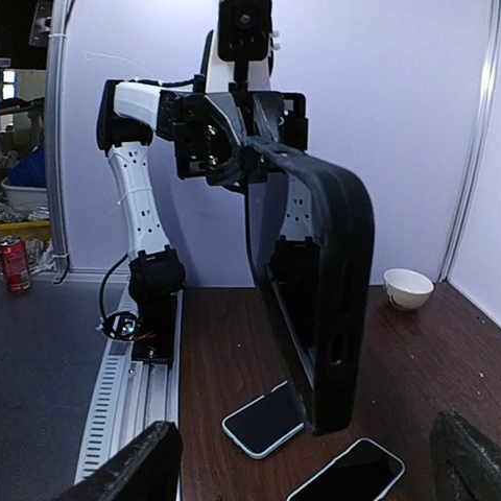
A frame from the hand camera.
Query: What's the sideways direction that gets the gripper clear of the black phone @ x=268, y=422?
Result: Right
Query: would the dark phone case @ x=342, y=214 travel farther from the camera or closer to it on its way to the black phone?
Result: Farther
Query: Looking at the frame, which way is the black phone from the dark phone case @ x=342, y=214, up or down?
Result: Down
